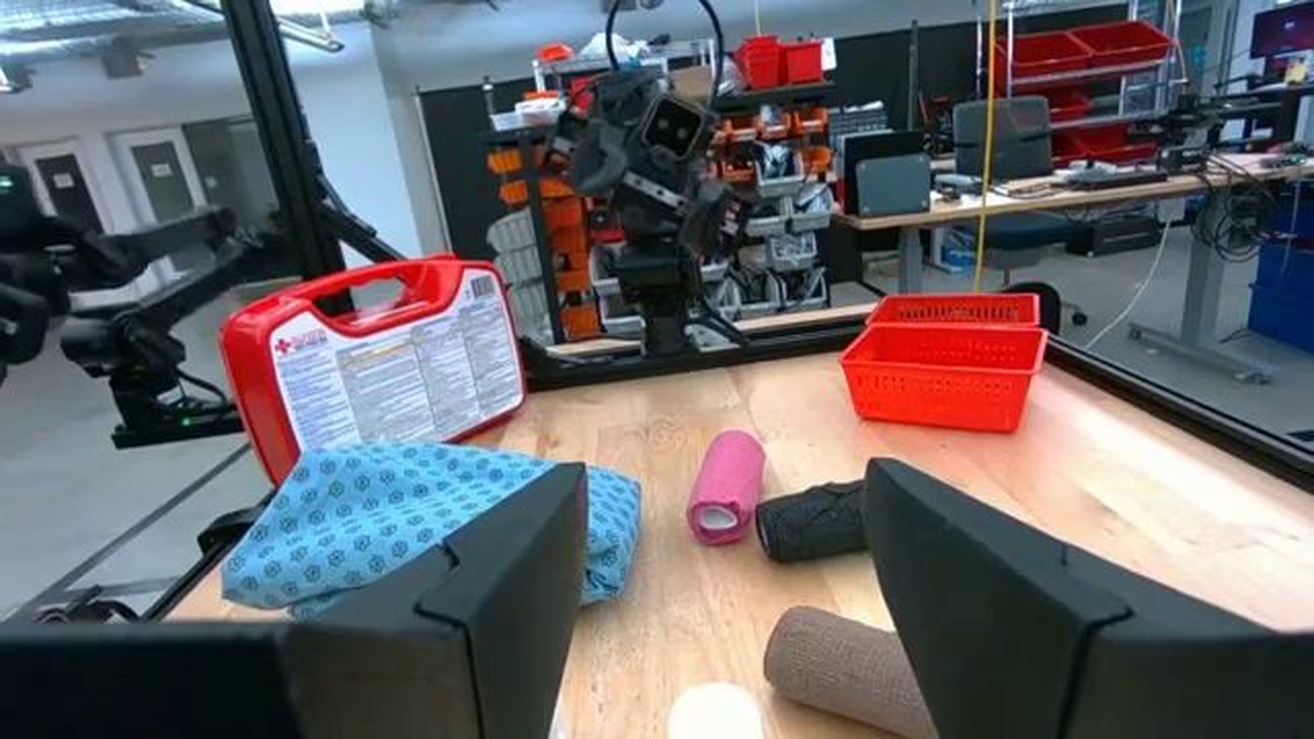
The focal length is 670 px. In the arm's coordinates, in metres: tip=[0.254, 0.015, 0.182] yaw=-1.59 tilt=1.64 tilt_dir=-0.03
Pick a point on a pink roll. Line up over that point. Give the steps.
Pink roll: at (727, 489)
Spot straight below the gripper: below the picture
Gap right in the picture ≈ 0.012 m
Gap up in the picture ≈ 0.292 m
Picture right, in the arm's axes = (cos(yaw), sin(yaw)) = (cos(-1.59), sin(-1.59)) = (-0.019, -1.000)
Picture up, in the arm's axes = (-sin(yaw), cos(yaw)) = (1.000, -0.019)
Move = gap right * picture right + gap up * picture up = 0.012 * (-0.019, -1.000) + 0.292 * (1.000, -0.019) = (0.292, -0.018) m
Target = tip + move = (0.254, 0.015) + (0.292, -0.018) = (0.546, -0.003) m
Distance to move = sqrt(0.292^2 + (-0.018)^2) = 0.293 m
Lined up before moving (within 0.02 m)? 0.293 >= 0.02, so no
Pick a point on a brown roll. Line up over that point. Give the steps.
Brown roll: at (836, 666)
Spot straight below the gripper: below the picture
Gap right in the picture ≈ 0.043 m
Gap up in the picture ≈ 0.139 m
Picture right, in the arm's axes = (cos(yaw), sin(yaw)) = (cos(-1.59), sin(-1.59)) = (-0.019, -1.000)
Picture up, in the arm's axes = (-sin(yaw), cos(yaw)) = (1.000, -0.019)
Move = gap right * picture right + gap up * picture up = 0.043 * (-0.019, -1.000) + 0.139 * (1.000, -0.019) = (0.138, -0.046) m
Target = tip + move = (0.254, 0.015) + (0.138, -0.046) = (0.392, -0.031) m
Distance to move = sqrt(0.138^2 + (-0.046)^2) = 0.145 m
Lined up before moving (within 0.02 m)? 0.145 >= 0.02, so no
